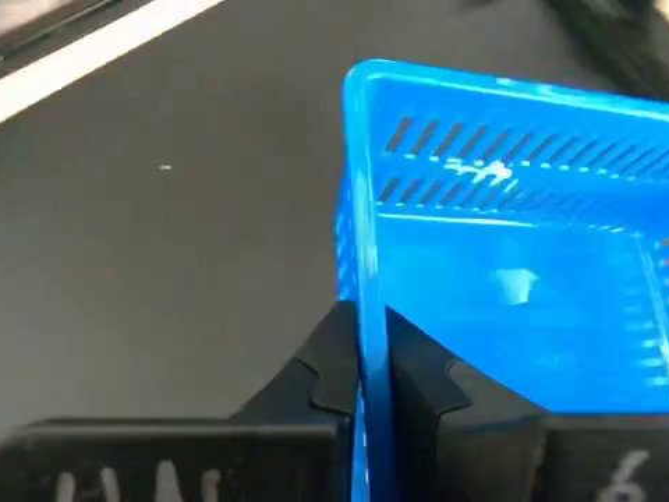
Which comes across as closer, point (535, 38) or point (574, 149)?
point (574, 149)

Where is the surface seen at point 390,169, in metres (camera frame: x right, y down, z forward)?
(0.018, -0.027, 0.150)

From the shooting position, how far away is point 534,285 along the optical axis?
180mm

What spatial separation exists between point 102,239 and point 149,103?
0.08 metres

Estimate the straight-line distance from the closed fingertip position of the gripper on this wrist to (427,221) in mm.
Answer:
79

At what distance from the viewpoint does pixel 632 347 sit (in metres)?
0.18

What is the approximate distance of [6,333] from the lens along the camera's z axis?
0.19 m

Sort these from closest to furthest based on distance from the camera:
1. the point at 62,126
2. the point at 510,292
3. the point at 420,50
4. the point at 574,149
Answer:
the point at 574,149, the point at 510,292, the point at 62,126, the point at 420,50

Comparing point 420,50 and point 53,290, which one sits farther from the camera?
point 420,50

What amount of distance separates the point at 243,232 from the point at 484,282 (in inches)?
4.74

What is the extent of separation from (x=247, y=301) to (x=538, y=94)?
0.509ft

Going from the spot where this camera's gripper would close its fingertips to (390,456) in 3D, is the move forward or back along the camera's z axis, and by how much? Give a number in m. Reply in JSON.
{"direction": "back", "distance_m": 0.033}

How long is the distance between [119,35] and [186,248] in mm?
122

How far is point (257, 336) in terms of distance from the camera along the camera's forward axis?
0.22 m

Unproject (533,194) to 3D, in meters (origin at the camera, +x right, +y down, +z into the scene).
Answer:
(0.075, -0.021, 0.172)

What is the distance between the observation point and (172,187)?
226 millimetres

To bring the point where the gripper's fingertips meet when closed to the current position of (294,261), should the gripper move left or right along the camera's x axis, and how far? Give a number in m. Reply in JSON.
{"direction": "left", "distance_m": 0.029}

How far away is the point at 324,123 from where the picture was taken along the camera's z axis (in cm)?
26.6

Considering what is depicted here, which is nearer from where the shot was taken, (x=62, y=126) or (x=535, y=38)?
(x=62, y=126)

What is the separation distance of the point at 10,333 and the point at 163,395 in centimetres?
6.8

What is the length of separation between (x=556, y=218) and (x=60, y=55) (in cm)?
24.7

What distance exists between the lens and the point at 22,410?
18.2 cm

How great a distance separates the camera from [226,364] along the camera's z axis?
21.3 cm

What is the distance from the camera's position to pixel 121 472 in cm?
3.5

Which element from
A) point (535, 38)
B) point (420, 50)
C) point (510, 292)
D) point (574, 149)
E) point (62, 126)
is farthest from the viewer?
point (535, 38)

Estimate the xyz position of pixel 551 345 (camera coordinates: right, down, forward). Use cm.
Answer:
(8.2, 3.6, 17.4)

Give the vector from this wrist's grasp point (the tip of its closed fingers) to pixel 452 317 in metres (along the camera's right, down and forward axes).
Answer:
(0.034, 0.006, 0.058)
